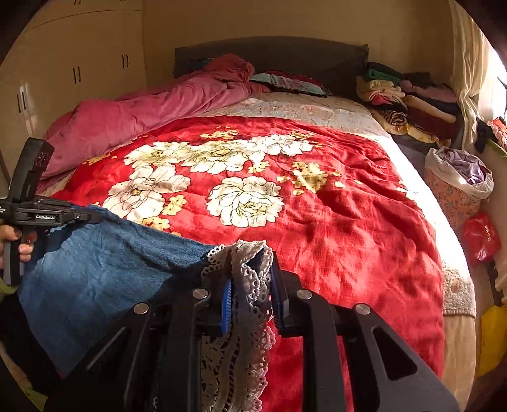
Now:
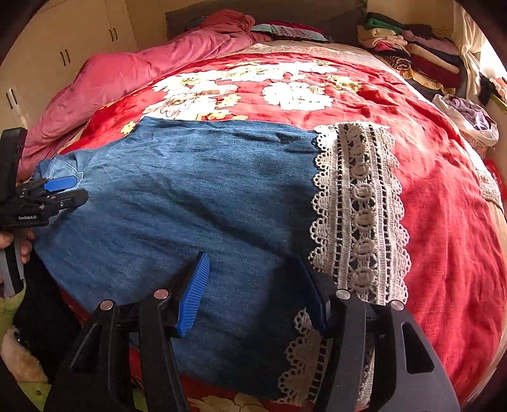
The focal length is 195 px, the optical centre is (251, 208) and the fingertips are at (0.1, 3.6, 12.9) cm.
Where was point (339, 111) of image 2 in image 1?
[280, 230]
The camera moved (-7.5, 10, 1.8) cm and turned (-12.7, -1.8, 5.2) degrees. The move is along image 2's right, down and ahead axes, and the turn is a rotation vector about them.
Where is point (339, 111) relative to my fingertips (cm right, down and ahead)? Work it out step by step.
In image 1: (280, 230)
Lens distortion: too large to triangulate
Depth by eye ≈ 21.2 cm
Right of the camera ≈ 11.5 cm
Down from the camera ≈ -12.6 cm
From the fingertips = (right, down, depth) - fingertips = (11.5, -12.6, 21.2) - (0.1, 3.6, 12.9) = (11.4, -16.2, 8.3) cm
Would the fingertips close on that exact spot? no
